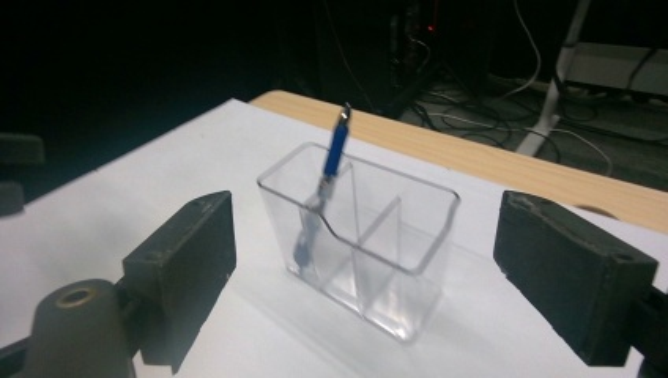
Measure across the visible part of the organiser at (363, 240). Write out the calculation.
Real span ≈ 10.8 cm
Edges: (329, 295), (374, 164)
Span in the image = √((374 − 329)² + (295 − 164)²) = 139 px
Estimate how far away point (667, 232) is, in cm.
31.5
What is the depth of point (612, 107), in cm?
156.6
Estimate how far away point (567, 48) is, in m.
1.250
